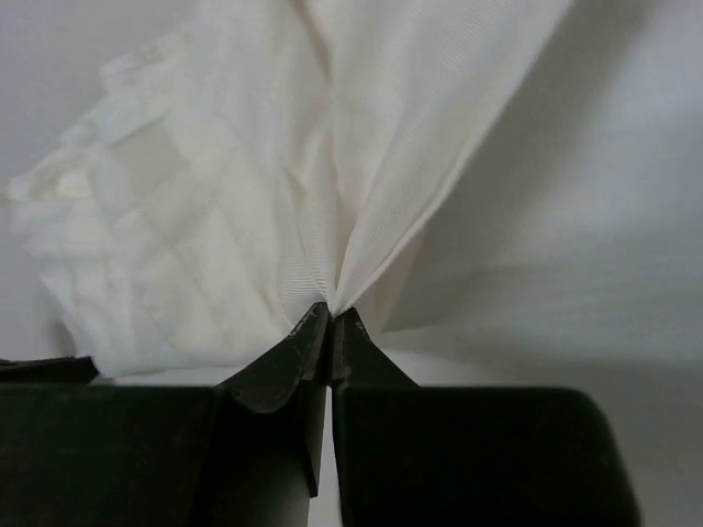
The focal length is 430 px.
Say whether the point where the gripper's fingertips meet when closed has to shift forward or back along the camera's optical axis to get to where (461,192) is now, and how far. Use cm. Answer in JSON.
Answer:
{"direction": "forward", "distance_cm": 2.6}

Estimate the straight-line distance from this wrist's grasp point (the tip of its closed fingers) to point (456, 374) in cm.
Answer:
7.2

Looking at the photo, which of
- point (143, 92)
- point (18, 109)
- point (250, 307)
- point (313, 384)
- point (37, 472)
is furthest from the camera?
point (18, 109)

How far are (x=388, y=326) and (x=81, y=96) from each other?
12.46 inches

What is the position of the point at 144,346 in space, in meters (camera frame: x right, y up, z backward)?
(-0.148, -0.054, -0.305)

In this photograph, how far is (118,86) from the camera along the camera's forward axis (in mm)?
306

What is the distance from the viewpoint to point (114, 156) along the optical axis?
0.292 metres

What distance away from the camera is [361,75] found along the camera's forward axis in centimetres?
19.3

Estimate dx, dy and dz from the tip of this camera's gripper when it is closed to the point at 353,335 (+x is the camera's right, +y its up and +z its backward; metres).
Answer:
(0.007, -0.001, 0.035)

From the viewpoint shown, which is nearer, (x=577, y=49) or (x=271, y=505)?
(x=271, y=505)

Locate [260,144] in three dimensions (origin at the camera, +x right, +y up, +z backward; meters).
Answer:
(-0.049, 0.068, -0.232)

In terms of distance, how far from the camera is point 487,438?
3.3 centimetres

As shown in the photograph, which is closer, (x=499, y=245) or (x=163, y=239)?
(x=499, y=245)

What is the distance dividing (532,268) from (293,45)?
157mm

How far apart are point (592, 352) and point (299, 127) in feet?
0.545

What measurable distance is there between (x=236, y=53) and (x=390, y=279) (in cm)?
15.2

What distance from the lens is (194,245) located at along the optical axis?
0.264 meters

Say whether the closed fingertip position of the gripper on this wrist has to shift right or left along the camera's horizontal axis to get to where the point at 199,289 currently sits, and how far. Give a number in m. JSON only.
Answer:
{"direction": "left", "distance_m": 0.087}

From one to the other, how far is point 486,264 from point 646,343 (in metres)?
0.061

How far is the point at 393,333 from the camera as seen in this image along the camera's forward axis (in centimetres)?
20.5

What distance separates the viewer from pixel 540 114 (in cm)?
15.3

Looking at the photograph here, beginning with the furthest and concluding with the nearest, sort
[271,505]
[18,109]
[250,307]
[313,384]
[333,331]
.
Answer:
[18,109] > [250,307] > [333,331] > [313,384] > [271,505]

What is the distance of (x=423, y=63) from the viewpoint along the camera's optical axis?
0.173 meters

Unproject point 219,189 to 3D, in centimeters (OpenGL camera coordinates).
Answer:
(-7.8, 4.8, -25.3)

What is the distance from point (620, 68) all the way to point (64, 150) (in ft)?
1.253

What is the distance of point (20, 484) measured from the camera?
0.100 feet

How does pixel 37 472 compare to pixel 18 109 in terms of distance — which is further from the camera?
pixel 18 109
